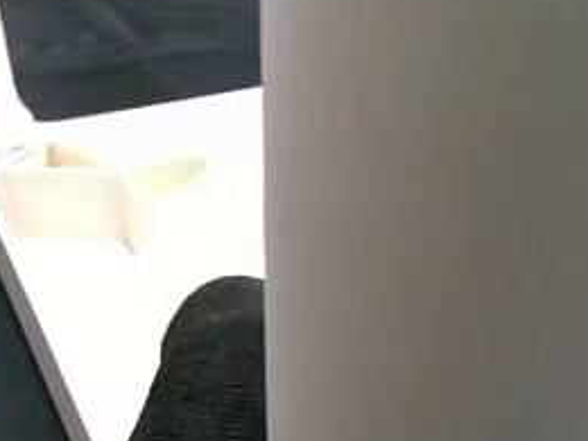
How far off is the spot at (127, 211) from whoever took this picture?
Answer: 12.9 inches
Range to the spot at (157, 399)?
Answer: 2.9 inches
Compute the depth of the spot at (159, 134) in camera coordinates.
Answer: 15.4 inches
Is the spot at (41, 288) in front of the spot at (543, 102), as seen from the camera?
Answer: no
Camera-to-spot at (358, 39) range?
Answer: 2.2 inches
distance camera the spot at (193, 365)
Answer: 3.0 inches
